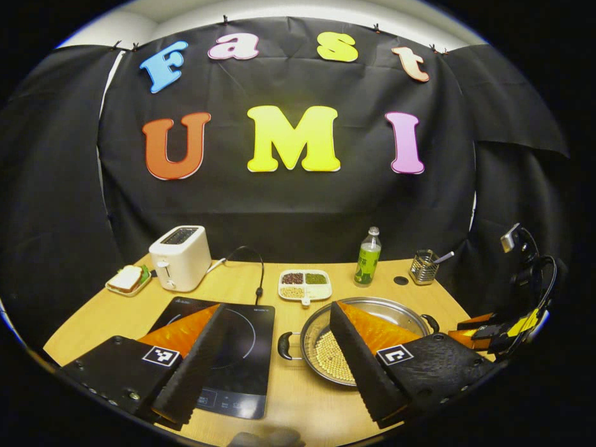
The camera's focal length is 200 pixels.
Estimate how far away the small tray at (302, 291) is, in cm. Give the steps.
Physical size ≈ 14.7 cm
Edges: (278, 287), (331, 287)
Size in the image = 331 - 278 = 53 px
Distance from the camera = focal length · physical size / size in the image = 200 · 14.7 / 53 = 55.5 cm
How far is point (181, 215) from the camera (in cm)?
73.8
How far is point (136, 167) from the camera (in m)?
0.66
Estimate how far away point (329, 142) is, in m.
0.67
